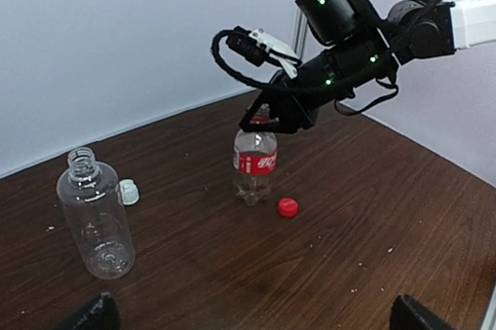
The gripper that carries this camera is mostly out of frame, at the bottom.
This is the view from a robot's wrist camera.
[INFO] finger-to-red label gap: 35.9 cm
[INFO] the bottle seen at (x=88, y=187) offset from gripper (L/R): left: 16.3 cm
[INFO] the red cap L/R of the gripper: right
[INFO] axial distance tip to the red cap: 35.0 cm
